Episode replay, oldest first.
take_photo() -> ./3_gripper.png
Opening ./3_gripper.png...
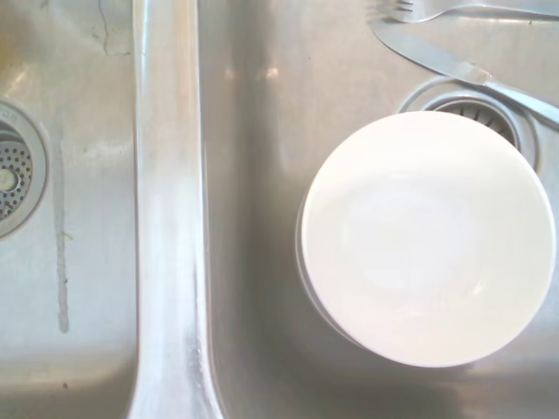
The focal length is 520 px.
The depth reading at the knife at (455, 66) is 17.9in.
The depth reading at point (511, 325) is 12.9in.
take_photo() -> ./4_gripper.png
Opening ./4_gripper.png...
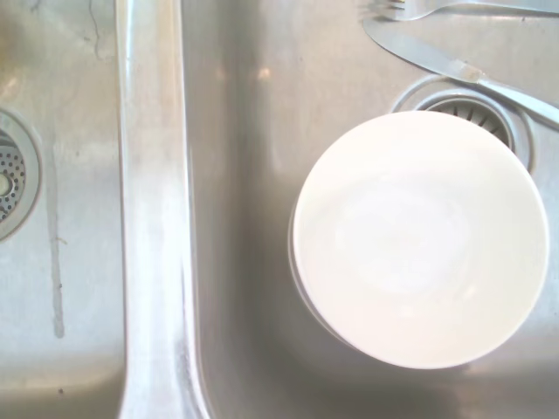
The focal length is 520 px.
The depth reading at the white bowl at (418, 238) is 13.9in.
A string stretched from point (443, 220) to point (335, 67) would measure 6.9in.
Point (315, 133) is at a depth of 17.7in.
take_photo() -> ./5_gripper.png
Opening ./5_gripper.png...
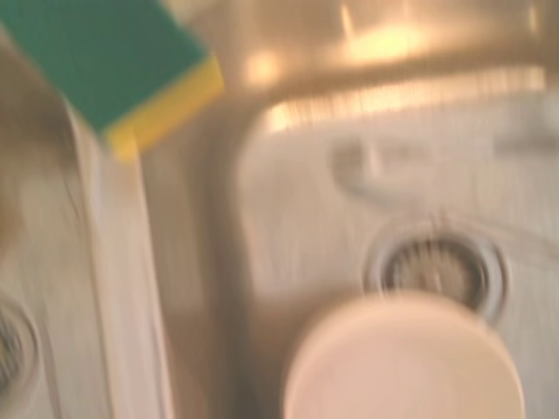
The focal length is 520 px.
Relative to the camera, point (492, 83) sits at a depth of 18.8in.
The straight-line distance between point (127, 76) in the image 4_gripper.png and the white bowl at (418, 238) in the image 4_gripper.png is 8.4in.
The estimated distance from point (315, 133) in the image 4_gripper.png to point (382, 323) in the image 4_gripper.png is 7.2in.
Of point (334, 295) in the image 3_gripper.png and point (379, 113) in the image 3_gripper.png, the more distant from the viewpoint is point (379, 113) in the image 3_gripper.png.
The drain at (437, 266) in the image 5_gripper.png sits 18.6in from the camera.
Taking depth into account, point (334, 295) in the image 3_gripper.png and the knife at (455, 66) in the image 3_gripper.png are 9.6in apart.
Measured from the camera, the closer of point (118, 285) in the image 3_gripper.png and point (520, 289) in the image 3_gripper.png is point (520, 289) in the image 3_gripper.png.
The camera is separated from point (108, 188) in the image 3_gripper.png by 17.7in.
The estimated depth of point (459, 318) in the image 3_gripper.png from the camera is 13.3in.
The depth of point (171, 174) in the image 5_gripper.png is 18.5in.
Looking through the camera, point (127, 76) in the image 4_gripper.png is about 9.3in away.
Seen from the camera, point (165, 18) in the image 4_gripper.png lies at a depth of 9.4in.
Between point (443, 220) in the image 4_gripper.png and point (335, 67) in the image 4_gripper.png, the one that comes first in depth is point (443, 220) in the image 4_gripper.png.
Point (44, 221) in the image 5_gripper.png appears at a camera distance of 18.3in.
